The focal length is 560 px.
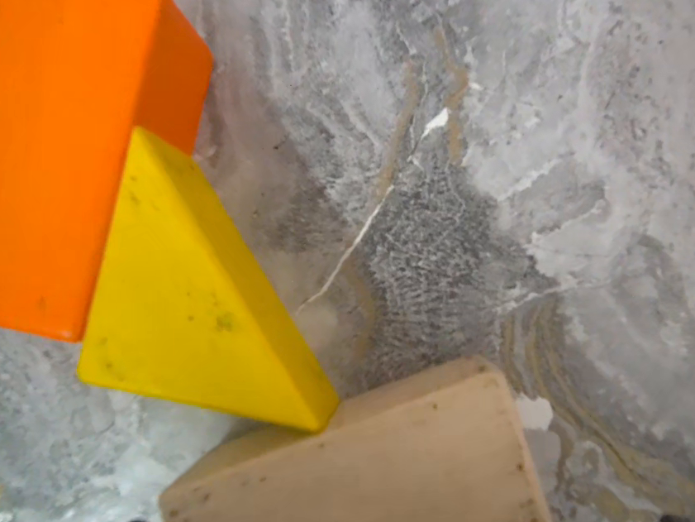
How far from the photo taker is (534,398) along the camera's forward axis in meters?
0.116

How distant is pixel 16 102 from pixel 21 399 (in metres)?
0.061

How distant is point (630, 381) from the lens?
4.48 inches

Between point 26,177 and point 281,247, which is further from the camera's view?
point 281,247

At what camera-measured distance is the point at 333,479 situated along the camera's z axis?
0.092m

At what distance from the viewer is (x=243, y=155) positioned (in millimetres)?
126

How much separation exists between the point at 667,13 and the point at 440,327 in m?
0.084

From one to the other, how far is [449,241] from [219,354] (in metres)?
0.053

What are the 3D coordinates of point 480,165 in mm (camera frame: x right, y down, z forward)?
(30, -20, 120)

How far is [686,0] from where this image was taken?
0.383 feet

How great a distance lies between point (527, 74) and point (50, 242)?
0.099 meters

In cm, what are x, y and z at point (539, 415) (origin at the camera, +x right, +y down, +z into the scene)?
(4.1, 3.1, 11.6)

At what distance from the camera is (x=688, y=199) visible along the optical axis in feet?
0.375

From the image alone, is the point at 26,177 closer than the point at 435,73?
Yes

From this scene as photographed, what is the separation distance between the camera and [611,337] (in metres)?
0.115

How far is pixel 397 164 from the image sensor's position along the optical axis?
0.400ft

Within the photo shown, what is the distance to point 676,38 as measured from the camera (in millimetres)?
116

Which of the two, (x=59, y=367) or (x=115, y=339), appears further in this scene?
(x=59, y=367)

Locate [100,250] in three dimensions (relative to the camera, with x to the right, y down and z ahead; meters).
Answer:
(-0.040, -0.002, 0.098)

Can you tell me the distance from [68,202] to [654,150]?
0.116m

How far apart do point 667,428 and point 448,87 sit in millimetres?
84
